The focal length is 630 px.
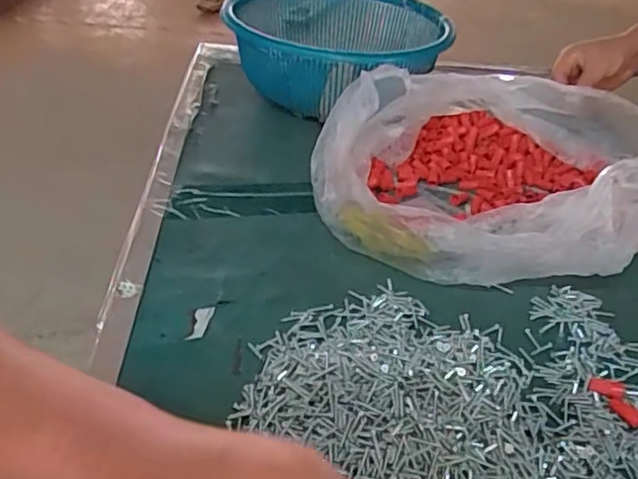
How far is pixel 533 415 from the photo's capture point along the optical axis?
0.419 m

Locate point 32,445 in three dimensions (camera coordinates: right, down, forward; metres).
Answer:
(-0.111, 0.080, 0.250)

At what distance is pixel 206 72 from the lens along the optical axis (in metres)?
0.919

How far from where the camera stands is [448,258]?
0.517 metres

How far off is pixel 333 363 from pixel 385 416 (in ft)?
0.166

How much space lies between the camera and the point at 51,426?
0.833 ft

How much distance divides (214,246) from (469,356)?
0.247 m

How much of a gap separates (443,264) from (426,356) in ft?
0.361

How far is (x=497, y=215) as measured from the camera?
53.0 centimetres

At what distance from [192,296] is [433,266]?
0.656 feet

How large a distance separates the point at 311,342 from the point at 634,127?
0.461m

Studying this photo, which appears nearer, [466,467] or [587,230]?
[466,467]

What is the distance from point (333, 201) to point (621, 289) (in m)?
0.271

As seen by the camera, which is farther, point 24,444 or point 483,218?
point 483,218

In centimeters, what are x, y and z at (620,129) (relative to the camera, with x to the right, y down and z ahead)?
(34.1, -12.5, 68.9)

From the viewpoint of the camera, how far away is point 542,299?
529mm

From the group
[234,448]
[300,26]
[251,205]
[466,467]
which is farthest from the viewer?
[300,26]

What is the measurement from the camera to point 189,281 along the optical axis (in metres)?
0.520

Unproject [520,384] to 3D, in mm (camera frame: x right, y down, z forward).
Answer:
(145, 104, 441)

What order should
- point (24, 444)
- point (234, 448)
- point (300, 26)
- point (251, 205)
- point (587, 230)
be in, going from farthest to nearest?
1. point (300, 26)
2. point (251, 205)
3. point (587, 230)
4. point (24, 444)
5. point (234, 448)

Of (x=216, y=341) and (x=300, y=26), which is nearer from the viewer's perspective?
(x=216, y=341)

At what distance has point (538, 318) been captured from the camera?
1.669 feet

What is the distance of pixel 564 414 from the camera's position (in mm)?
424
